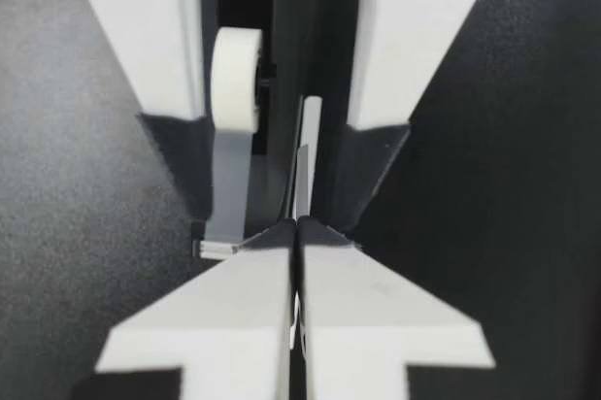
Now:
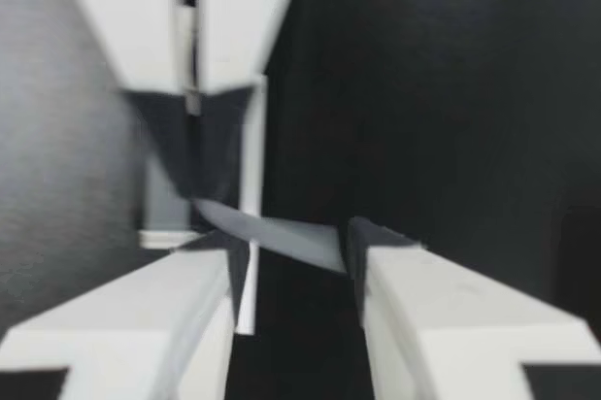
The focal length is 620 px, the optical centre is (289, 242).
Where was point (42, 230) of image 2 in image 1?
[101, 235]
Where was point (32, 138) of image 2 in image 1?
[98, 147]
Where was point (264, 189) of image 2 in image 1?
[316, 207]
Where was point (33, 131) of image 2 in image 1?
[99, 141]
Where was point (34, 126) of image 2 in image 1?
[100, 137]
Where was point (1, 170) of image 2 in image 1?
[67, 176]
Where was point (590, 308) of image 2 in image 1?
out of view
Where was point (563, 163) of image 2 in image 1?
out of view
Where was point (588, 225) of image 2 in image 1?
out of view
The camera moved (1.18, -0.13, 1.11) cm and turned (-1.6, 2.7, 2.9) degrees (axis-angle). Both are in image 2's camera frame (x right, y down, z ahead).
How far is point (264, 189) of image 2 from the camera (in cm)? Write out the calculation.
Match in image 1: (316, 207)
Lens distortion: small
With the camera's turn undone = (316, 207) rotated by (1.6, -2.7, -2.9) degrees = (285, 189)
Disparity in x = 285 - 264 = 21 px
Pixels from centre = 285 - 289 = -4 px
Depth = (focal length × move right - pixels from centre × move ahead) / disparity = (620 × 1.18 - (-4) × 1.11) / 21 = (731.6 - (-4.44)) / 21 = 736.04 / 21 = 35.0 cm
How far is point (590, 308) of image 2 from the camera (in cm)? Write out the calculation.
Match in image 1: out of view, so can't triangulate
Depth ≈ 35.8 cm
